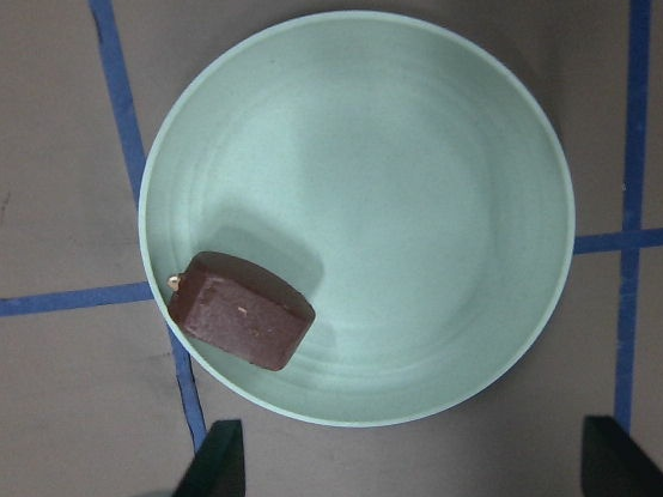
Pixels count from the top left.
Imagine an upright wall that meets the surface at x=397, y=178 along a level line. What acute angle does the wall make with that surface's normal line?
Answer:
0 deg
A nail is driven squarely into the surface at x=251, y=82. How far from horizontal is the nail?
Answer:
49 deg
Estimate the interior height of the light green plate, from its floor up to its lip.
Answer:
0.02 m
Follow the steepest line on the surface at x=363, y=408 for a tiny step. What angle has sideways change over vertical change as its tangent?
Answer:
34 deg
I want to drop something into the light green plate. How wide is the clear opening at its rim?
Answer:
0.19 m
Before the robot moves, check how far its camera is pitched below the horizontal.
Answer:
71 deg
